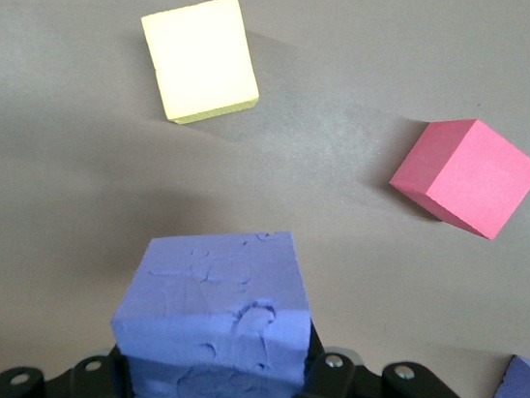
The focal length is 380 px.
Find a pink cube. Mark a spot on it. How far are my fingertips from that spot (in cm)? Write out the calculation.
Where the fingertips would meet: at (224, 323), depth ≈ 16.4 cm
Pink cube: at (462, 170), depth ≈ 24.4 cm
Forward = object depth − fingertip depth = 24.4 − 16.4 = 8.0 cm
Right of the fingertips ≈ 15.1 cm
Down from the fingertips ≈ -7.0 cm
Distance = √(forward² + right² + down²) = √(8.0² + 15.1² + (-7.0)²) = 18.5 cm
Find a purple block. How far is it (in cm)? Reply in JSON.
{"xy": [527, 390], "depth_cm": 29.9}
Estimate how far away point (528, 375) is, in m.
0.30
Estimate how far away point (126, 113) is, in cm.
28.4
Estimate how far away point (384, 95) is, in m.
0.29
